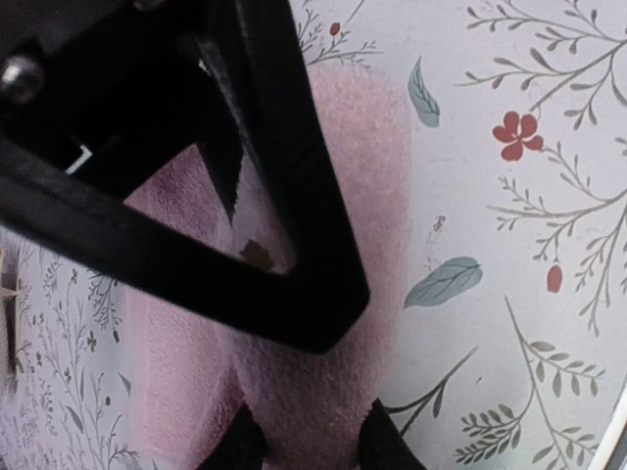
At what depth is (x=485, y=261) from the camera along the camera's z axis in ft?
0.315

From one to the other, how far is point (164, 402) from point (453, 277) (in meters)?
0.148

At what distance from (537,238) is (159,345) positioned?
170 mm

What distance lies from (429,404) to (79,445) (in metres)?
0.273

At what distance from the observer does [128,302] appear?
169mm

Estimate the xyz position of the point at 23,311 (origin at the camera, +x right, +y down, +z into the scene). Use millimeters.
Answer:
(-319, 91, 268)

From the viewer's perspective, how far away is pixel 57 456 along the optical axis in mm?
211

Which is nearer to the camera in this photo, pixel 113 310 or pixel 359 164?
pixel 359 164

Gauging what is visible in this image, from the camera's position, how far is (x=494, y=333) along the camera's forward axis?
0.298 feet

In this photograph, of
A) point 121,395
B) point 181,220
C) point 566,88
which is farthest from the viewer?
point 121,395

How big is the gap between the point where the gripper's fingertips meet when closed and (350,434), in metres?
0.029

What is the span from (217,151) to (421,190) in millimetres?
68

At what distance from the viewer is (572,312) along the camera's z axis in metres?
0.080

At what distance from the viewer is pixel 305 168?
0.051m

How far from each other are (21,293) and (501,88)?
1.483 feet

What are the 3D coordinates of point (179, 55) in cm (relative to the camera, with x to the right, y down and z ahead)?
(-4.0, -5.3, 8.7)

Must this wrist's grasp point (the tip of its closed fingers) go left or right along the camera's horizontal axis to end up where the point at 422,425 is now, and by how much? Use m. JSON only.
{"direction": "right", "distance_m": 0.037}

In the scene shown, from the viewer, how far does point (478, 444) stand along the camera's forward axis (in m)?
0.085

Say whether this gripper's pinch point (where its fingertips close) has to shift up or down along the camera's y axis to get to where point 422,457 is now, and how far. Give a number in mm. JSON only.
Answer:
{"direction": "down", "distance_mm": 26}

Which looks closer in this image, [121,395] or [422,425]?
[422,425]

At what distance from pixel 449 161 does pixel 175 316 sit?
135mm

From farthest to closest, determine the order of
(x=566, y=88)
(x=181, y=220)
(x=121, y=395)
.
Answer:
(x=121, y=395), (x=181, y=220), (x=566, y=88)

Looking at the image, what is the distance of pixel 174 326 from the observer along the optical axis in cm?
14.6

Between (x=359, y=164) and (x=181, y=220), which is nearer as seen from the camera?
(x=359, y=164)

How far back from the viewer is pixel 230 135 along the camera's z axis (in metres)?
0.100

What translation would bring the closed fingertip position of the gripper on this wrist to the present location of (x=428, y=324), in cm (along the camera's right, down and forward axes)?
(3.8, -2.1, 0.7)

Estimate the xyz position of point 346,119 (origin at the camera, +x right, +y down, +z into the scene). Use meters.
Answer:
(0.014, -0.042, 0.122)
